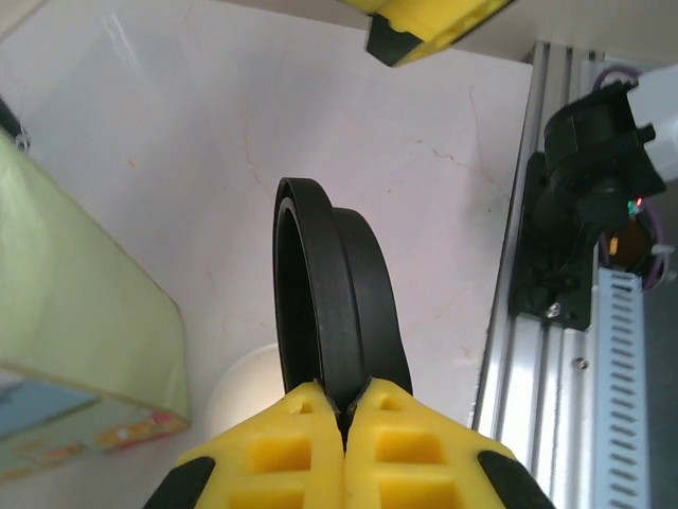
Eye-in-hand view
(1) Tell me the distance from the viewpoint to pixel (214,52). Use centimeters. Just the number.
Solution: 56.1
(2) Does the camera see pixel (623,176) from a shorter distance than pixel (551,217)? Write 1 for yes and 0 for no.
Solution: 1
(3) Which of pixel (344,204) or pixel (359,226) is the shorter distance from the camera?
Solution: pixel (359,226)
(4) Which sits further from the lens, pixel (593,392) or pixel (522,28)?
Solution: pixel (522,28)
(5) Could you work out the distance between pixel (344,204) and pixel (214,52), in centimeters? Just the number.
Solution: 30.6
(6) Q: distance between pixel (551,217) and pixel (359,226), in centimeters? Just the number.
Solution: 32.1
(7) Please compute the straight-line distance between pixel (623,176) and pixel (522,28). Use centimeters. Just the number.
Solution: 37.4
